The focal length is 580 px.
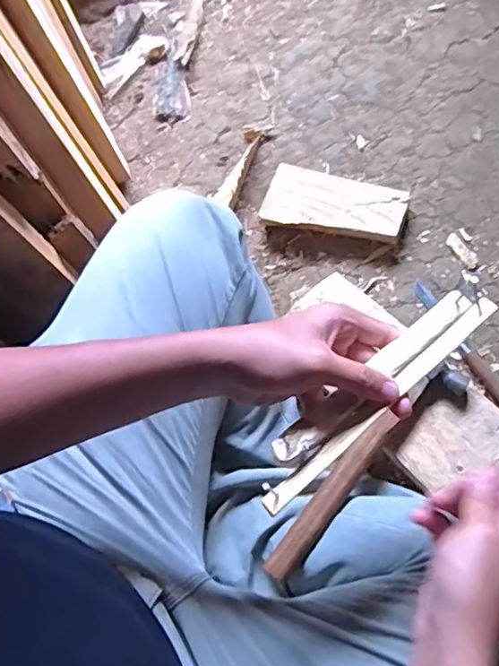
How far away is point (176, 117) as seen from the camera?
0.93m

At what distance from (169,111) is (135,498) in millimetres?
655

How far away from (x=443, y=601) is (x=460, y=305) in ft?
0.65

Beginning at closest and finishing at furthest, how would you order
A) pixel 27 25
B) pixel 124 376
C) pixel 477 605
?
1. pixel 477 605
2. pixel 124 376
3. pixel 27 25

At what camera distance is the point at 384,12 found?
93.9 cm

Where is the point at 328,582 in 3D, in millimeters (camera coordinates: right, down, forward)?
(74, 233, 541)

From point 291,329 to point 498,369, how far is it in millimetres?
450

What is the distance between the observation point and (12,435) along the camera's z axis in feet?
1.23

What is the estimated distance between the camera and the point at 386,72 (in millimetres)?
901

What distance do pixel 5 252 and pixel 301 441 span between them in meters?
0.40

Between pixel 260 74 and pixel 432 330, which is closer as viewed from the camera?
pixel 432 330

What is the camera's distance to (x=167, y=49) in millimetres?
968

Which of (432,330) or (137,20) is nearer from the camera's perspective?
(432,330)

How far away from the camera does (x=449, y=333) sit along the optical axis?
40.9cm

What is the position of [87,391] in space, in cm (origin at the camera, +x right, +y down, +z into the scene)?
(-10.6, 3.8, 38.7)

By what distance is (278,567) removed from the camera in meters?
0.54

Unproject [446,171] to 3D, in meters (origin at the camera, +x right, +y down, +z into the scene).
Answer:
(0.294, -0.241, 0.837)

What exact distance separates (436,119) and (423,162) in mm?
82

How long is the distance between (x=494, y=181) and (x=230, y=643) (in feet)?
2.31

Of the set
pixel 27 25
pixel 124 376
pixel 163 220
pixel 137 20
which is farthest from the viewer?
pixel 137 20

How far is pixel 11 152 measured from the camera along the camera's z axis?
56.9 cm

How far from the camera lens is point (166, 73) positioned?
3.147 feet

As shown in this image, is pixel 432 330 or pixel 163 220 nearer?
pixel 432 330
